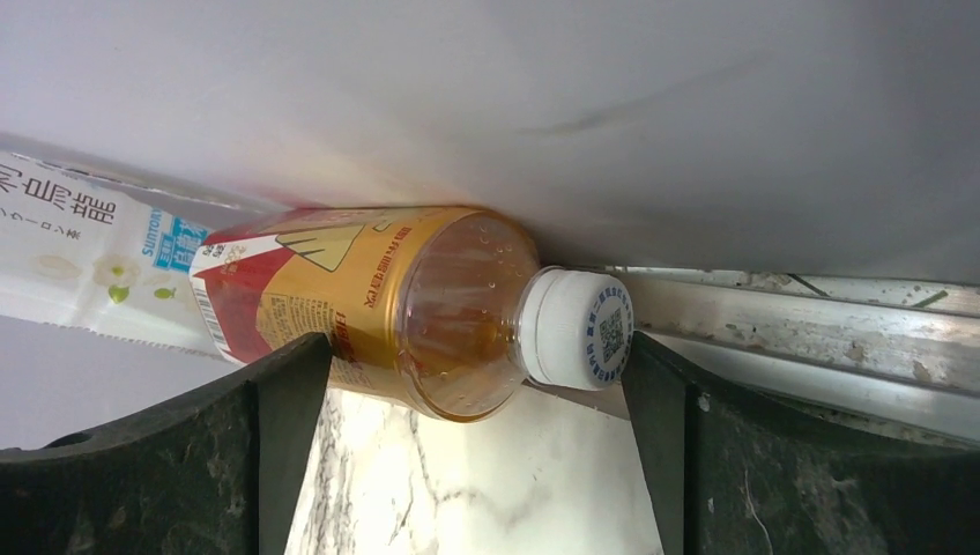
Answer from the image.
Q1. Would translating the yellow-orange bottle in the image's +x direction increase its horizontal distance from the gripper? (yes/no)
A1. no

Q2. From the white cap at column 577, row 312, is the gripper toward the left or right edge of the image?
A2. left

